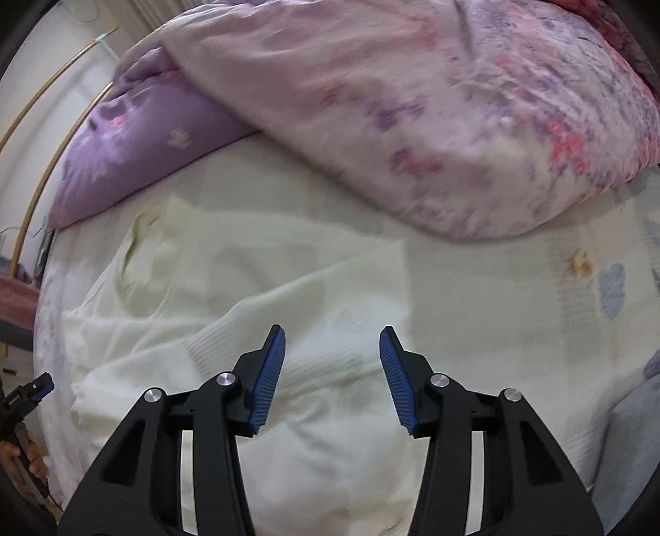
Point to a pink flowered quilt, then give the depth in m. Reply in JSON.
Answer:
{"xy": [433, 124], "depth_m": 0.181}

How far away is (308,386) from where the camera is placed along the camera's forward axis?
19.0 cm

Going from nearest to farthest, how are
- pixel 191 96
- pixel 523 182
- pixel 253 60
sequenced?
pixel 523 182, pixel 253 60, pixel 191 96

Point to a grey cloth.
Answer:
(635, 445)

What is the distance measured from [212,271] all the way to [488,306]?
279 mm

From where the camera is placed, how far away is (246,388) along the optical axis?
77mm

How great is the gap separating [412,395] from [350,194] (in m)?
0.211

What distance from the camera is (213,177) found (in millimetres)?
309

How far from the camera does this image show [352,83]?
0.654 ft

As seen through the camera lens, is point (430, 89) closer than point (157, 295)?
Yes

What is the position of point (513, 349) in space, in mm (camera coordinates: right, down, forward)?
(162, 70, 169)

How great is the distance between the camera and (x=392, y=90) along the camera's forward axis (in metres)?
0.190

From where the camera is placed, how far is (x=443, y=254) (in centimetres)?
21.2

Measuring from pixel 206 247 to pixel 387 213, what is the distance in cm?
20.3

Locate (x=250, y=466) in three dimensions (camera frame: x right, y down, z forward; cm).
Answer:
(-7.5, 19.2, 18.3)

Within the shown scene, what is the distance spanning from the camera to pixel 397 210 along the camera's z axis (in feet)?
0.734

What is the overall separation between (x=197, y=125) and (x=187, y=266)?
203 mm

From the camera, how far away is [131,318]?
26.9 centimetres

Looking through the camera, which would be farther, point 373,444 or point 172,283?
point 172,283
